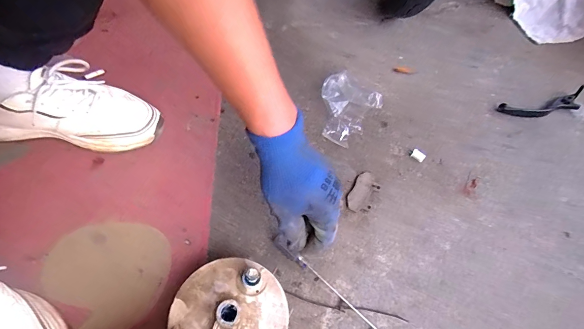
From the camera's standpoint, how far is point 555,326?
0.390m

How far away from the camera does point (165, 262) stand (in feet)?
1.313

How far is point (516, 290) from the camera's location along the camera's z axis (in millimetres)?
412

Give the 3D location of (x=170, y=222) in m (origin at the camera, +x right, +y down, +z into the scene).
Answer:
(-0.163, 0.078, 0.427)

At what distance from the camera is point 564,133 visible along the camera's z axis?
543 mm

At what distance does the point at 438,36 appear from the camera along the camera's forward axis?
69.9 cm

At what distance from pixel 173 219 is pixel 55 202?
6.36 inches

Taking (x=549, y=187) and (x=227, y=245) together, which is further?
(x=549, y=187)

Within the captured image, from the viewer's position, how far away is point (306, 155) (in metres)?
0.313

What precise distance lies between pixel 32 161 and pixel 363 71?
0.560 metres

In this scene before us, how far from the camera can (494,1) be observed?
0.727 m

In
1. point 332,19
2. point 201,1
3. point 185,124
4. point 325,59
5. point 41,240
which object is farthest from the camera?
point 332,19

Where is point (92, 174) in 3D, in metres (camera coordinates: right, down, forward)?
(-0.281, 0.014, 0.450)

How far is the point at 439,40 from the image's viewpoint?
2.244 feet

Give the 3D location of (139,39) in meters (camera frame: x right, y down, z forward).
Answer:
(-0.297, -0.242, 0.618)

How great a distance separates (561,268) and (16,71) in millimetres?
733

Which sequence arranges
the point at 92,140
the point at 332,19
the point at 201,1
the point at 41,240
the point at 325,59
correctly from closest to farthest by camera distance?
the point at 201,1 < the point at 41,240 < the point at 92,140 < the point at 325,59 < the point at 332,19

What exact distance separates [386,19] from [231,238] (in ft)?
1.889

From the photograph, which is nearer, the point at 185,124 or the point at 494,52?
the point at 185,124

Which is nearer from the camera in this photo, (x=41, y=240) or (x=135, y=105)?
(x=41, y=240)

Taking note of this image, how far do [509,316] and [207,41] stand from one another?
464 mm

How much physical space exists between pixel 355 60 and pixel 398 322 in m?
0.466

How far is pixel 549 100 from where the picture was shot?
575 millimetres
